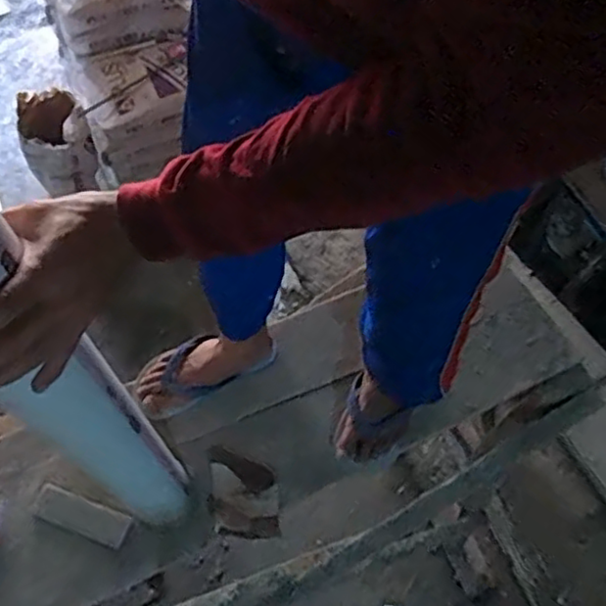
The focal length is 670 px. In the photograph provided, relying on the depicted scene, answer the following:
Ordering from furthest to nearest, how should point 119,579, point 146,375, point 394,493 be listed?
1. point 394,493
2. point 146,375
3. point 119,579

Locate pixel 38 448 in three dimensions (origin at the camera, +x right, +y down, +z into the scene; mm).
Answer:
(-422, 232, 1064)

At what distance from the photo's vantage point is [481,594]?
268.7 cm

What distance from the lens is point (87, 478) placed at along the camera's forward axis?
108.2cm

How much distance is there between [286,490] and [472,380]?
0.386 metres

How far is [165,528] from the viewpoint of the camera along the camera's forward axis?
3.449 feet

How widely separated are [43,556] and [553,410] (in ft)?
3.050

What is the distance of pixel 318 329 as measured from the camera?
1.196 metres

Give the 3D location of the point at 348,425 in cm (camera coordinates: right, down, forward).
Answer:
(7.3, 20.0, 111.1)

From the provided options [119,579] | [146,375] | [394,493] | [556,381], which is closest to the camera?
[119,579]

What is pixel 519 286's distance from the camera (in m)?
1.228

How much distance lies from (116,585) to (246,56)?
31.44 inches

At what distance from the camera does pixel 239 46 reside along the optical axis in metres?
0.613

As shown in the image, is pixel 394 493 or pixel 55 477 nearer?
pixel 55 477

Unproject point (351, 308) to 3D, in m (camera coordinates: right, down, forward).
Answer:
(0.088, 0.010, 1.206)

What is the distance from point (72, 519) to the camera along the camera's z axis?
106.0 cm

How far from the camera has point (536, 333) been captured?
1.215 meters

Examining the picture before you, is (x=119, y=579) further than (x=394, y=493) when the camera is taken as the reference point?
No

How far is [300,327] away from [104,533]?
461 millimetres

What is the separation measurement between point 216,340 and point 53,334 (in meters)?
0.662

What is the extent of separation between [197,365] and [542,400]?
675 mm

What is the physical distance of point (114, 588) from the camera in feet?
3.316

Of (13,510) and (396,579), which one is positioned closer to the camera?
(13,510)
